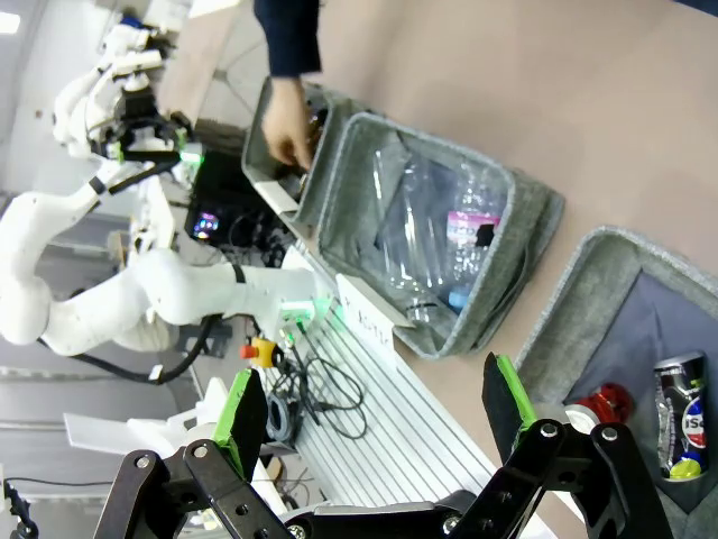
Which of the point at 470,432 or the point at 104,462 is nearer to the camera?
the point at 470,432

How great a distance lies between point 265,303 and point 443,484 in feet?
1.790

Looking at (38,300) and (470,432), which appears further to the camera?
(38,300)

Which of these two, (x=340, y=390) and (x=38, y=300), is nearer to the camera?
(x=38, y=300)

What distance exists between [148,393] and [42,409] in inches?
39.29

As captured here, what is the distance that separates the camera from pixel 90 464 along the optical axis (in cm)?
238.5

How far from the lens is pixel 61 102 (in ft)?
4.194

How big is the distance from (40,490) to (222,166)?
255.5cm

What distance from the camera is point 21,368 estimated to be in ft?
8.335

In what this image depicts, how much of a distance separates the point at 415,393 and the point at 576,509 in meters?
0.402

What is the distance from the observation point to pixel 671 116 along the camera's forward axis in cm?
31.5

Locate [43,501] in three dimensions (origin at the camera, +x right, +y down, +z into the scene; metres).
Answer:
(-2.176, 1.538, 1.908)

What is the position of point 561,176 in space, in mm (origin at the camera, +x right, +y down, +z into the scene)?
(230, -115, 418)

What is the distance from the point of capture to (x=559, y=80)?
41.8cm

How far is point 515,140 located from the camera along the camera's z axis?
467 mm

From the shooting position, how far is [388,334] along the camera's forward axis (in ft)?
1.654

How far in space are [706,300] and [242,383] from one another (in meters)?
0.379

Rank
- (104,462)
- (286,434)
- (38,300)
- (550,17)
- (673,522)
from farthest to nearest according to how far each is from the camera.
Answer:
1. (104,462)
2. (286,434)
3. (38,300)
4. (550,17)
5. (673,522)

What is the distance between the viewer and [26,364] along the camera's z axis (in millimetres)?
2601

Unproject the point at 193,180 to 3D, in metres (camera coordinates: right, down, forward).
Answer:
(-0.790, -0.467, 1.820)

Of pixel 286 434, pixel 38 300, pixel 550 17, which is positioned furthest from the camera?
pixel 286 434

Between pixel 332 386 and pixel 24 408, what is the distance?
9.940ft

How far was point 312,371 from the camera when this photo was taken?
37.95 inches
